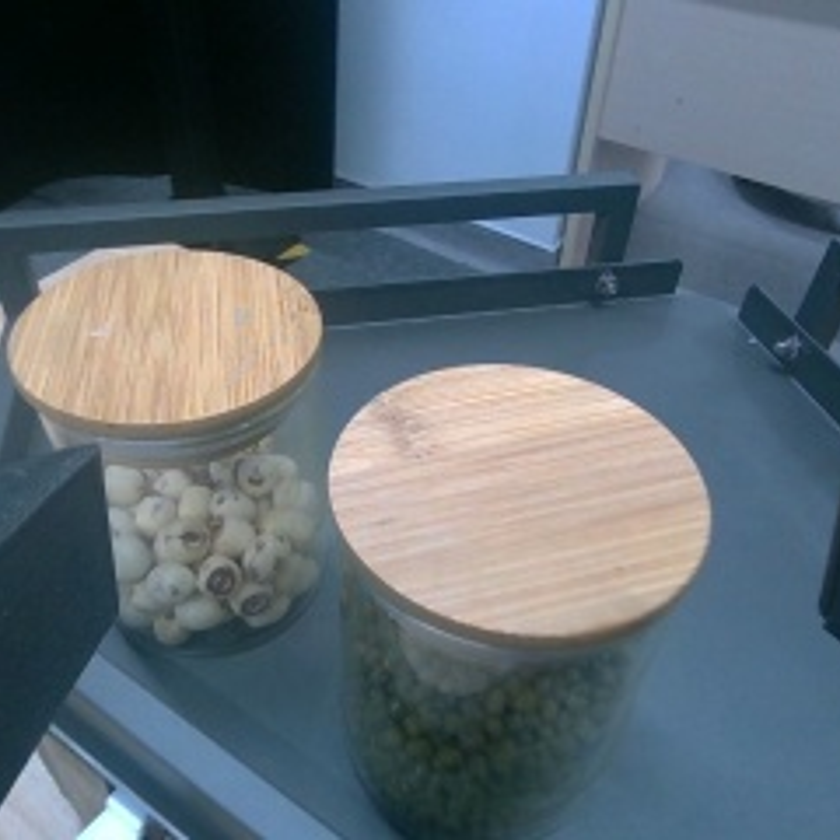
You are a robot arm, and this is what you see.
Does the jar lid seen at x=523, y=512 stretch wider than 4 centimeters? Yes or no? Yes.
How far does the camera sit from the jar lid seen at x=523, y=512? ~11.8 centimeters.
